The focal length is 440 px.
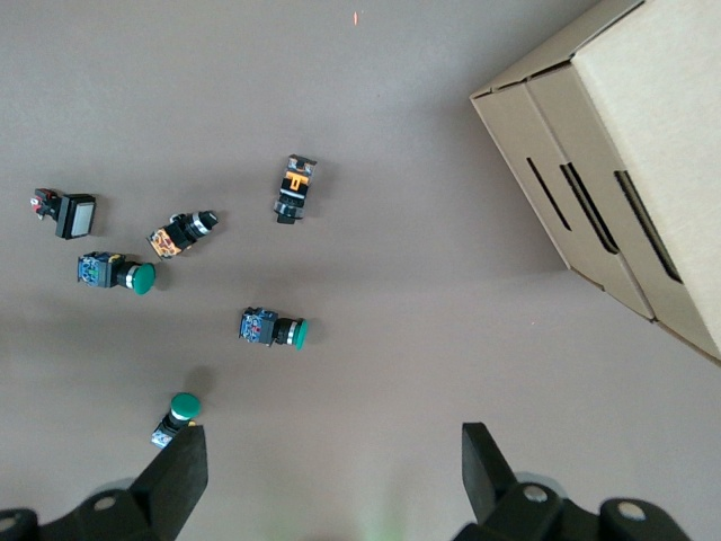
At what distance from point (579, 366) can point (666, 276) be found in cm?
31.2

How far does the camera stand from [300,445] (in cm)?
61.0

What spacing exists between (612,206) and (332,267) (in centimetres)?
31.3

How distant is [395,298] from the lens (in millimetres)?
545

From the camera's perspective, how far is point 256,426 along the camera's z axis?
601 millimetres

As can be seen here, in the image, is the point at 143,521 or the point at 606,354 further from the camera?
the point at 606,354

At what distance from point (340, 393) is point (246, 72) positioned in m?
0.408

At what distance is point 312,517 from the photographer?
649 millimetres

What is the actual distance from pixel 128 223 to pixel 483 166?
1.383 ft

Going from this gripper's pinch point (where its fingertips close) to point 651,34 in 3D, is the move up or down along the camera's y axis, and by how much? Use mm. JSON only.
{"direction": "up", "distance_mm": 189}

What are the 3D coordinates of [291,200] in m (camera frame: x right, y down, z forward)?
(-0.079, -0.079, 0.479)

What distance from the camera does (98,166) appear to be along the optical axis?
1.627ft

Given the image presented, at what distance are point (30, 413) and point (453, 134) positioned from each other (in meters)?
0.665

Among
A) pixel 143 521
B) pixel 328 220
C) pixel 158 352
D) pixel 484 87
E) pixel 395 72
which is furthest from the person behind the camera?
pixel 158 352

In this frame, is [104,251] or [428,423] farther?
[428,423]

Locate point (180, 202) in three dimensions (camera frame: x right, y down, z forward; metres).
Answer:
(-0.214, -0.082, 0.509)

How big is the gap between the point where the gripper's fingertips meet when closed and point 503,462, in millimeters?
66

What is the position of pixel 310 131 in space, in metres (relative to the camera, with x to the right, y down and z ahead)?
(-0.059, -0.157, 0.486)

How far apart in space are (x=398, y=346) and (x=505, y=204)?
0.220 meters

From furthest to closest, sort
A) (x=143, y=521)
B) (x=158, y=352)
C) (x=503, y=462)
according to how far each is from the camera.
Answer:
(x=158, y=352) > (x=503, y=462) > (x=143, y=521)

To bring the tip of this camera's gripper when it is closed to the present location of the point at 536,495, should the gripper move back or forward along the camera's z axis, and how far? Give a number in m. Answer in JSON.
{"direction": "back", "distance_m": 0.061}

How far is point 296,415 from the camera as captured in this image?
0.595m

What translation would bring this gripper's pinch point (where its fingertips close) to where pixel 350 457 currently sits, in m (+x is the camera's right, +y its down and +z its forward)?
(-0.007, 0.202, 0.452)

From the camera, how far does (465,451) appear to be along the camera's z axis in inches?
5.62

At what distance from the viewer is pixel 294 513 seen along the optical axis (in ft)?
2.119

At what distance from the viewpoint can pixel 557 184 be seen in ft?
1.277
